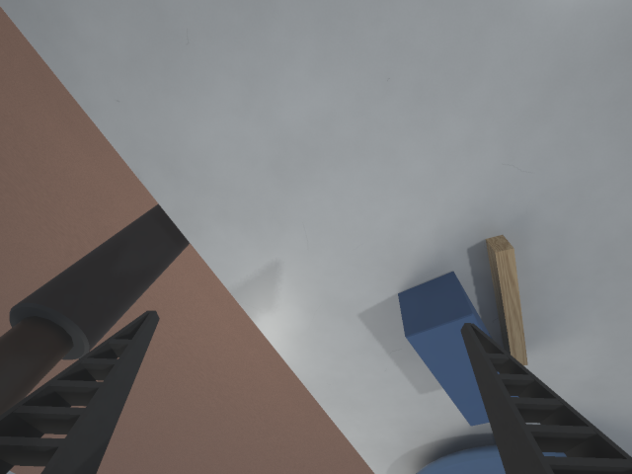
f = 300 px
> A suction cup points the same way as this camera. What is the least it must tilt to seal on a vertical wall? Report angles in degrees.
Approx. 59 deg
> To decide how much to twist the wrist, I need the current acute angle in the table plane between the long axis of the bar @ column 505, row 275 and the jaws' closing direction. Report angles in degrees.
Approx. 66 deg
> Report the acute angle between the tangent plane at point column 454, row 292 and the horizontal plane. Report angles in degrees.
Approx. 90 deg
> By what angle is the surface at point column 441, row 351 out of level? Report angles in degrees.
Approx. 0 deg
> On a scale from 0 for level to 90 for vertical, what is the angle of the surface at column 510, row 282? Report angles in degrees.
Approx. 0 deg
